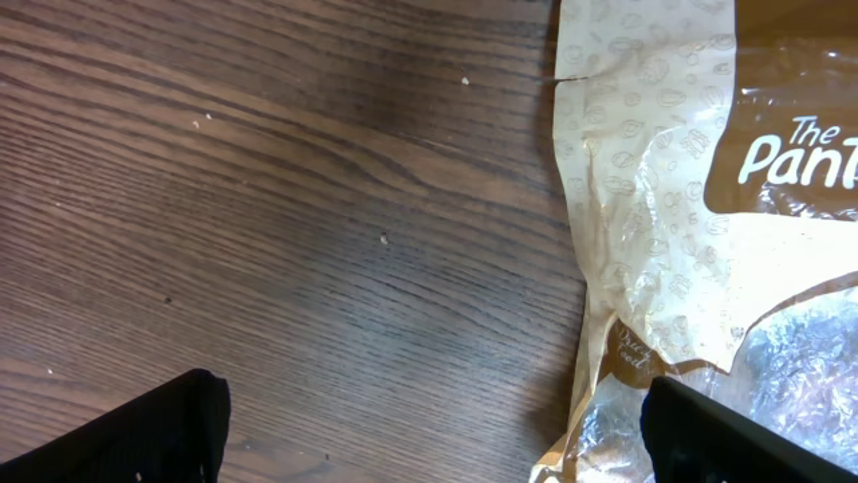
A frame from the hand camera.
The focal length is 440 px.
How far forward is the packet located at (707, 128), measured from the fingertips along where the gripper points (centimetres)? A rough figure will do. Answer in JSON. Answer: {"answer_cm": 4}
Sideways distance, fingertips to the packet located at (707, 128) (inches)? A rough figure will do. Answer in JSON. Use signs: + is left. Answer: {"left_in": -3}
